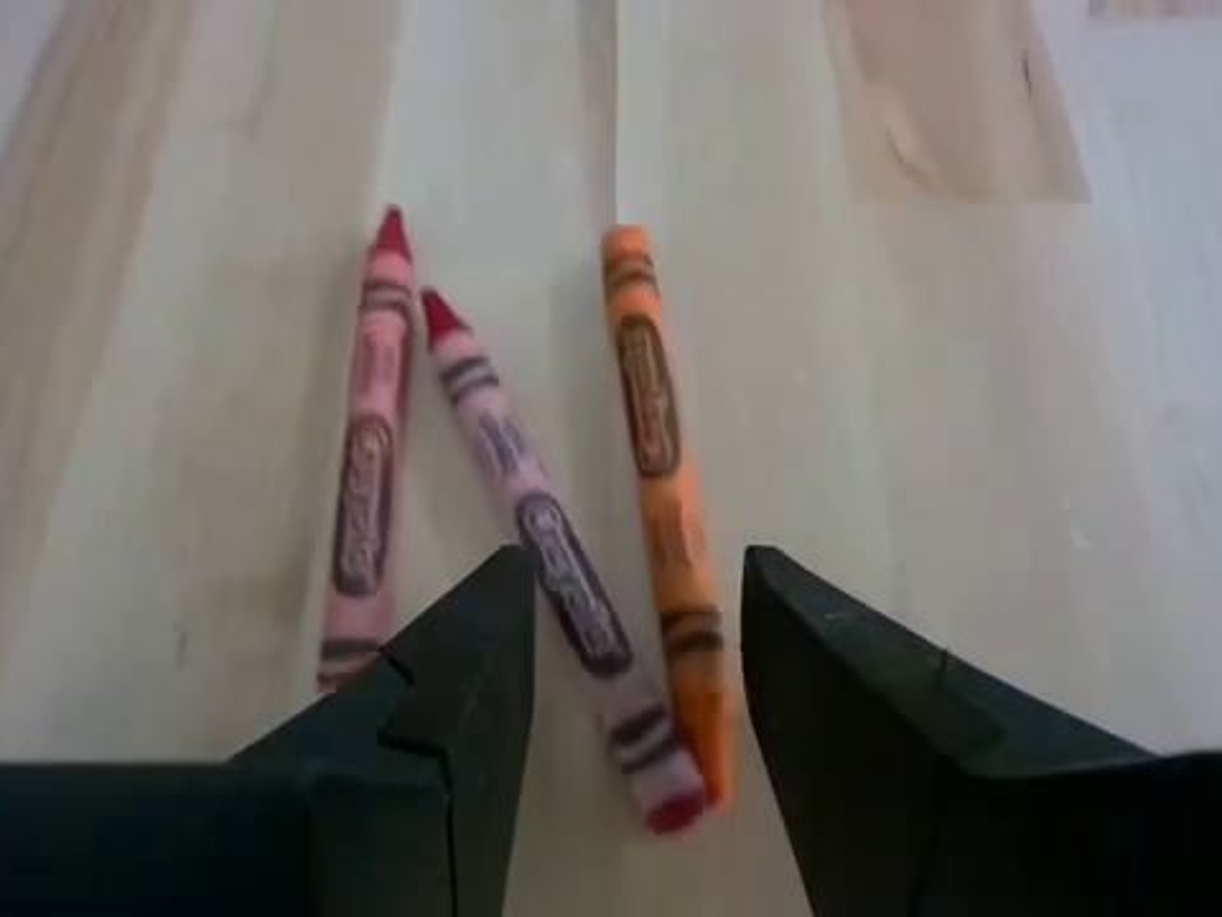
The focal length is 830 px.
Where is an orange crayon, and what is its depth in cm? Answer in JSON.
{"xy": [663, 449], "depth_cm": 12.7}
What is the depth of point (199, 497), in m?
0.13
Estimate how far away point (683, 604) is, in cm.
11.7
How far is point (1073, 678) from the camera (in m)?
0.11
